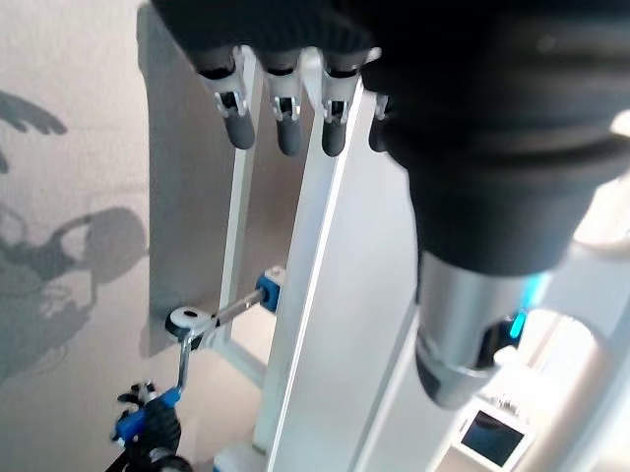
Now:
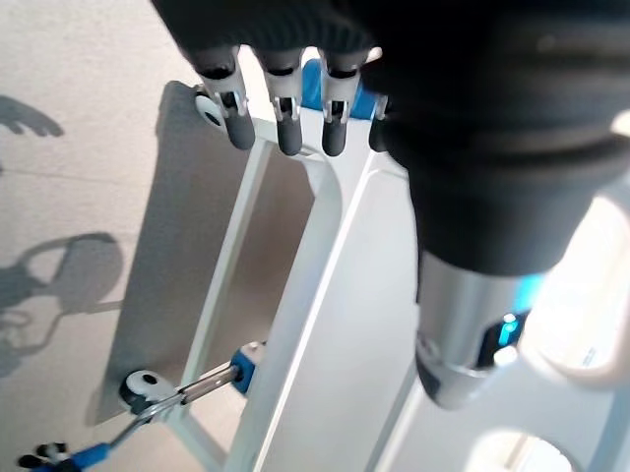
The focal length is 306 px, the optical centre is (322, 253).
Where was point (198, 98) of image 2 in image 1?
hidden
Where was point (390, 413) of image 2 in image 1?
[405, 310]
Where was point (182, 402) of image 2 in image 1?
[217, 324]
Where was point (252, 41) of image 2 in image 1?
on the gripper
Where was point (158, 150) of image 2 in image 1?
[147, 88]
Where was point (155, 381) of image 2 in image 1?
[195, 314]
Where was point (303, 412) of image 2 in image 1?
[326, 320]
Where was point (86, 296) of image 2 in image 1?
[114, 246]
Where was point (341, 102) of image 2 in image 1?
on the gripper
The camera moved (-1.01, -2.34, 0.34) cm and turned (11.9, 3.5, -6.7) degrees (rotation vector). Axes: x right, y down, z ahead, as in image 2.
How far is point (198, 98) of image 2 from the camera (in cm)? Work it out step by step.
In image 1: hidden, so can't triangulate
Depth by eye ~ 62.6 cm
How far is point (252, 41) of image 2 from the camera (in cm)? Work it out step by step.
In image 1: it moves with the camera, so can't triangulate
Depth by eye ~ 7.4 cm
